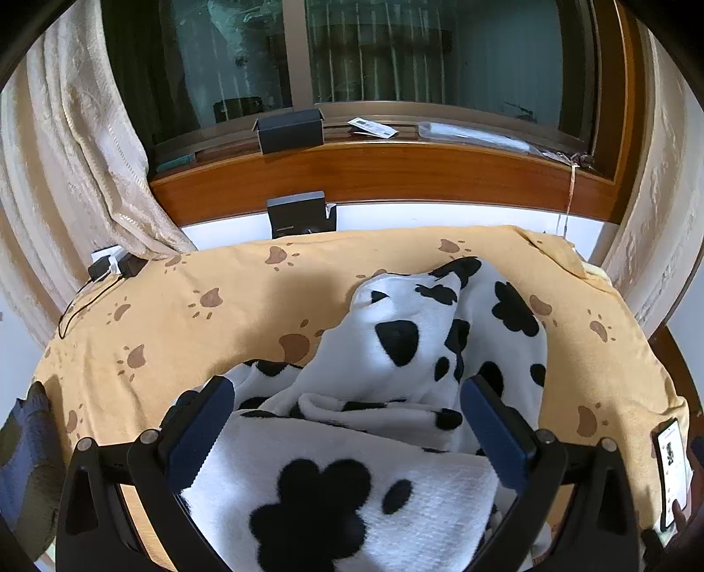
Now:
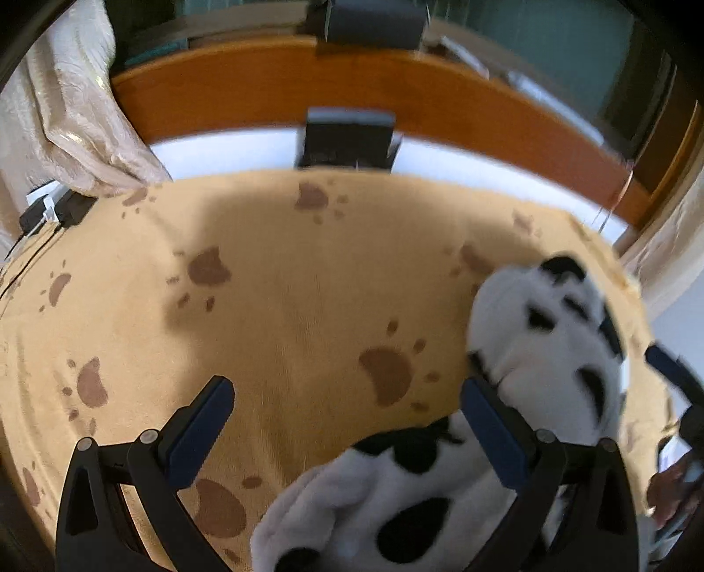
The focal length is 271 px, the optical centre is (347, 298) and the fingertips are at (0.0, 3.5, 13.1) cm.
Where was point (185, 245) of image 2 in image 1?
[199, 287]
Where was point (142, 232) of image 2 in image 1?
[176, 281]
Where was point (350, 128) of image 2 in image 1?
[295, 205]
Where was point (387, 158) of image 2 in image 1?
[328, 220]
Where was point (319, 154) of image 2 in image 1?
[281, 226]
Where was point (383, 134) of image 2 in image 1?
[318, 205]
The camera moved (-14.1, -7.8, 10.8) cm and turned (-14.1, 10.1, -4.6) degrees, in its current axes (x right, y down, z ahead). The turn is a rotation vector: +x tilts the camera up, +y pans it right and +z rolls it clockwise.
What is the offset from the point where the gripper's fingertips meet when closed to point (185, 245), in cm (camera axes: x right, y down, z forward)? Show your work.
Same point in image 1: (199, 287)
Lens distortion: too large to triangulate
Estimated depth ≈ 21.9 cm
Right of the camera ≈ -15.2 cm
Down from the camera ≈ -5.0 cm
From the fingertips = (right, down, depth) - fingertips = (-15.2, -5.0, 21.9) - (0.0, 3.5, 13.1) = (-15.2, -8.5, 8.8) cm
Between the fingers? no
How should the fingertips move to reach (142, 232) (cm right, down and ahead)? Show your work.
Same point in image 1: (176, 281)
Lens distortion: noticeable, but triangulation still works here
With the camera's turn undone = (176, 281) rotated by (14.1, -10.1, 4.6) degrees = (92, 184)
Shift in x = 92 - 142 = -50 px
Pixels from centre = 92 - 347 = -255 px
Depth = (focal length × move right - pixels from centre × move ahead) / shift = (271 × (-14.1) - (-255) × 10.8) / (-50) = (-3821.1 - (-2754)) / (-50) = -1067.1 / (-50) = 21.3 cm
Right of the camera ≈ -21.0 cm
Down from the camera ≈ -6.8 cm
From the fingertips = (right, down, depth) - fingertips = (-21.0, -6.8, 21.3) - (0.0, 3.5, 13.1) = (-21.0, -10.3, 8.2) cm
Between the fingers? no
